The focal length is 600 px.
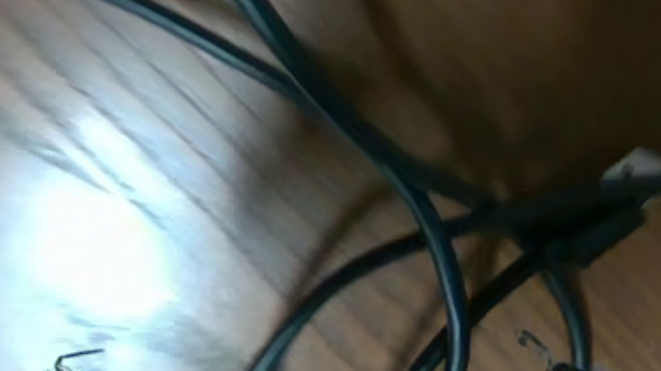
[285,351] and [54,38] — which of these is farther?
[285,351]

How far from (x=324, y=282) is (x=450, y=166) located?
4.2 centimetres

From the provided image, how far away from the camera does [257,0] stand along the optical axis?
0.13 metres

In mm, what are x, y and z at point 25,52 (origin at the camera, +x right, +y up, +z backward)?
(-70, 30, -135)

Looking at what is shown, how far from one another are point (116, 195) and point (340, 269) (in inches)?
2.29

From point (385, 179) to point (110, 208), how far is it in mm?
67

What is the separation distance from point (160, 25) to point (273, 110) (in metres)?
0.03

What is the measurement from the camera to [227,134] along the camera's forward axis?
0.14m

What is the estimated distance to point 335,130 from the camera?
140 millimetres

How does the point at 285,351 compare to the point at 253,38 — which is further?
the point at 285,351

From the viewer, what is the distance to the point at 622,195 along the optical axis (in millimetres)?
138

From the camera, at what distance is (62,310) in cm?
15.2

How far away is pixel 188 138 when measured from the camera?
14.0 centimetres

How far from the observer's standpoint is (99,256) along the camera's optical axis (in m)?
0.15

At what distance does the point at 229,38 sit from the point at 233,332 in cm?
7.4

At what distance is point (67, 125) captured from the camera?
13.9 centimetres

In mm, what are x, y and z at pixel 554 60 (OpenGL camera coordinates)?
(49, 27, -137)

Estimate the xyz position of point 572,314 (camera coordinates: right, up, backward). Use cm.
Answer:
(5.9, -3.2, -14.9)

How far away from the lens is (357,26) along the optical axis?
0.440 feet

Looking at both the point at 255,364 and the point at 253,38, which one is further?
the point at 255,364

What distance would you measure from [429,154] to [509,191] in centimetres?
2.1
